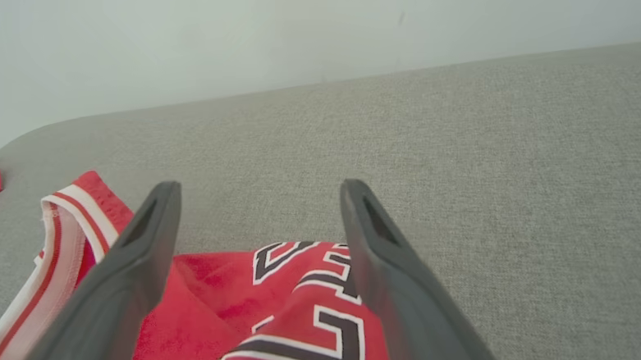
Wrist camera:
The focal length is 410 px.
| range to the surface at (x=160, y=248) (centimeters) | 8.4 |
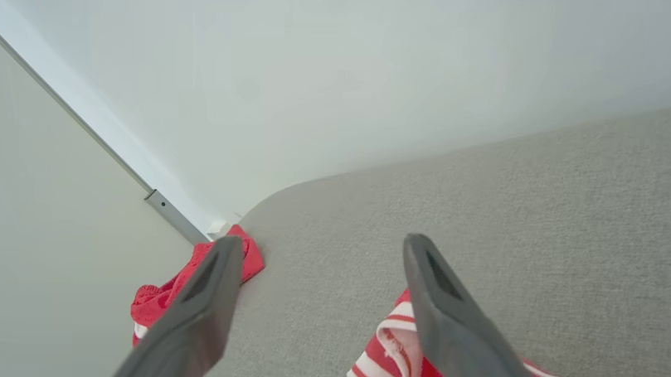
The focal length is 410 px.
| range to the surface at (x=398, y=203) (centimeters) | 37.9 |
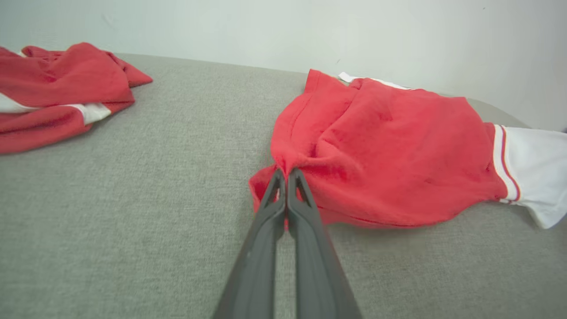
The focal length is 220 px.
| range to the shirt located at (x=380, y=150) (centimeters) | 21.4 |
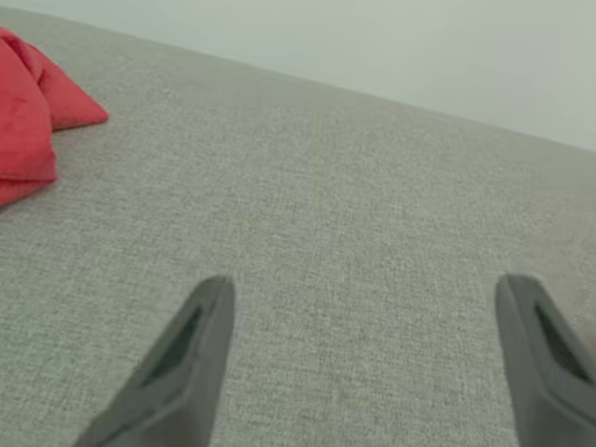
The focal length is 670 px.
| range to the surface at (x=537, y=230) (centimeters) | 29.9 |
